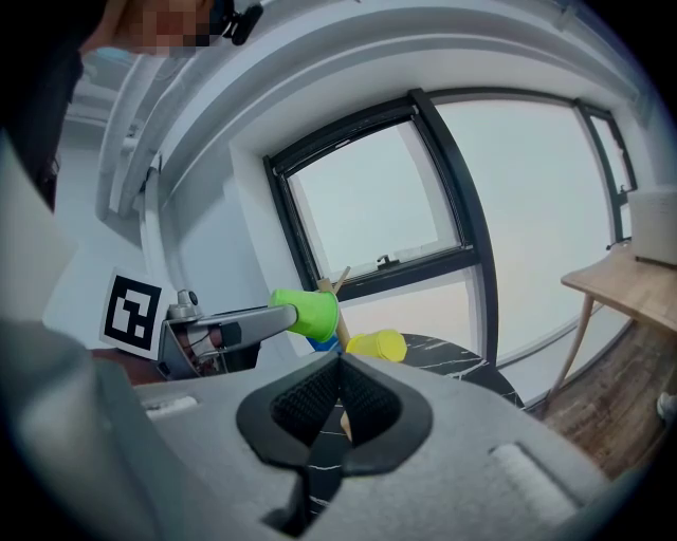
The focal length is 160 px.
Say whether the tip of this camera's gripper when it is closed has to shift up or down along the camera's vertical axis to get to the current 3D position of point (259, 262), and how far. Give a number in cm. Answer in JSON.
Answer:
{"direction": "up", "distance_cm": 9.1}

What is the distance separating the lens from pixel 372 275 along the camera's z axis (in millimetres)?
811

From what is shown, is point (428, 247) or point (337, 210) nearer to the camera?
point (428, 247)

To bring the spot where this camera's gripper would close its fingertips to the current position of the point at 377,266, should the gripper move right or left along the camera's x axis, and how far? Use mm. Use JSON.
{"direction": "right", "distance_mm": 210}

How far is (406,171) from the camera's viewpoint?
713 mm

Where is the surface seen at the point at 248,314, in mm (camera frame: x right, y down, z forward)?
(-85, 39, 133)

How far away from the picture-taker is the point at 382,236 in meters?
0.82

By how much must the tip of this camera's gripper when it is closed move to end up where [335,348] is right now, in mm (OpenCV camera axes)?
(0, 83, 162)

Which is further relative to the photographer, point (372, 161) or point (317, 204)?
point (317, 204)

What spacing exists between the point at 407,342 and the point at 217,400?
1.958 ft

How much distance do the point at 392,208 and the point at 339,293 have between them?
0.54 meters

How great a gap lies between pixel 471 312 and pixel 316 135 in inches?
51.82

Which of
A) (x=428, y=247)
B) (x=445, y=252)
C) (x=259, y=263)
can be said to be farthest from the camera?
(x=428, y=247)

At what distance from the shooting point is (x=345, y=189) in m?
0.81

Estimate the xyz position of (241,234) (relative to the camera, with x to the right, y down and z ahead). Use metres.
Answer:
(-0.419, -0.162, 0.608)

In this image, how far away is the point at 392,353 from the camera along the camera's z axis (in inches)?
7.41

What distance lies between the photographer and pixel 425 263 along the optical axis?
72.3cm

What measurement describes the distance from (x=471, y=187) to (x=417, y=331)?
79.5cm

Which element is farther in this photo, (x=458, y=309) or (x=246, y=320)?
(x=458, y=309)

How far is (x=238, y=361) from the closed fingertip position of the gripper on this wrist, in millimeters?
146

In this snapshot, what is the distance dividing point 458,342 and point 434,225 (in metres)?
0.71

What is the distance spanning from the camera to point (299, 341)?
700 mm

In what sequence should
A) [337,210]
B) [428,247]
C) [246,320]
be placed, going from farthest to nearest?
1. [337,210]
2. [428,247]
3. [246,320]

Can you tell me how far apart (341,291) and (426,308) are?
0.48 m

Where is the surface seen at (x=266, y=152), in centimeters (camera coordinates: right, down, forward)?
(-43.1, -69.6, 75.4)

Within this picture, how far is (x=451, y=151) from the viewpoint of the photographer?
0.54 meters

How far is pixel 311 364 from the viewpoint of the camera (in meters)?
0.09
